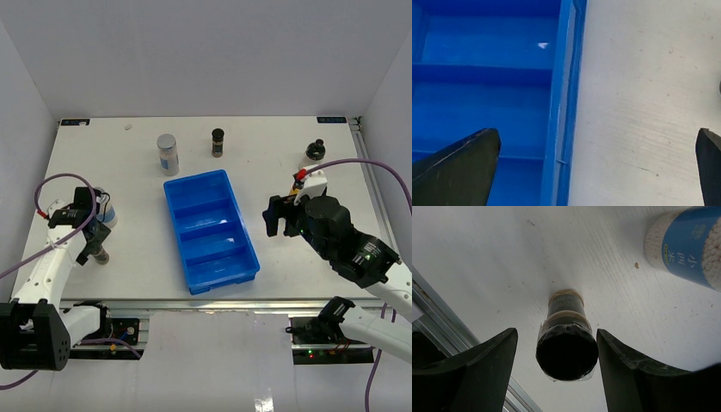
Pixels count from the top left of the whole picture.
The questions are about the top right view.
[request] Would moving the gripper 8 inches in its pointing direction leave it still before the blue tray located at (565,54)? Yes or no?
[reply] No
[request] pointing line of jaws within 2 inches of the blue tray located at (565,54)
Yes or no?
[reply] No
